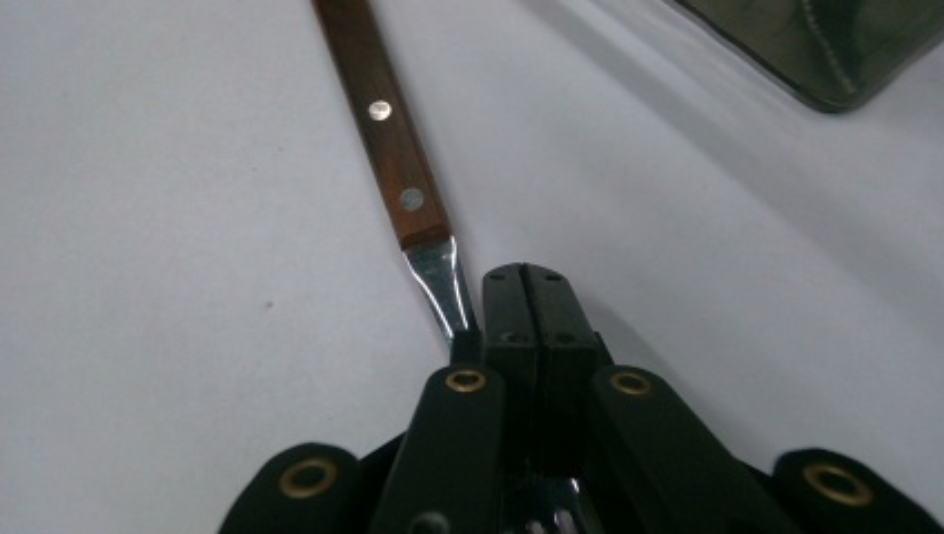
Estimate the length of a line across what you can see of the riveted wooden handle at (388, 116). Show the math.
True size ≈ 1.3 cm
Edges: (359, 127), (407, 110)
Size in the image = √((407 − 359)² + (127 − 110)²) = 51 px
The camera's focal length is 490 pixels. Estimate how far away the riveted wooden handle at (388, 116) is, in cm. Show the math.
Distance from the camera = focal length × true size ÷ size in the image = 490 × 1.3 ÷ 51 = 12.5 cm
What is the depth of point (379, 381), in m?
0.113
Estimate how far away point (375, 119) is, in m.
0.127
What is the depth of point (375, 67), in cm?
13.2
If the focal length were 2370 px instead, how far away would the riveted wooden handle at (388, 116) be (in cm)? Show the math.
Distance from the camera = focal length × true size ÷ size in the image = 2370 × 1.3 ÷ 51 = 60.4 cm
